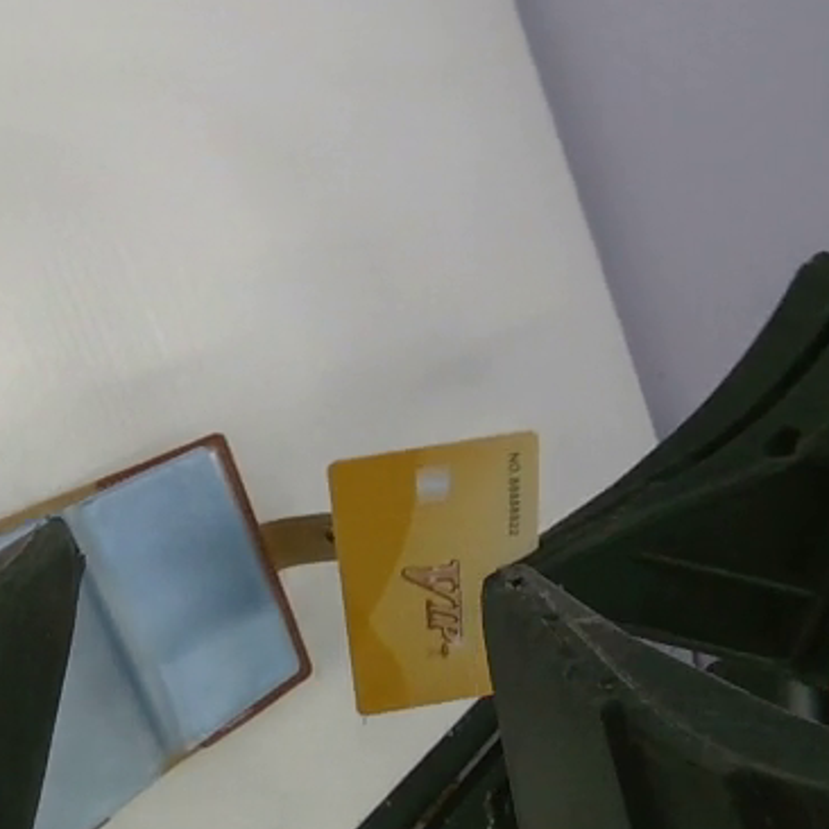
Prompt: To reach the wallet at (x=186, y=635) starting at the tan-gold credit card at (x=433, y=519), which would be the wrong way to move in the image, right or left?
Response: right

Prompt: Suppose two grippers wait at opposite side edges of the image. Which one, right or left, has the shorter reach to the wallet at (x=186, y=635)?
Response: left

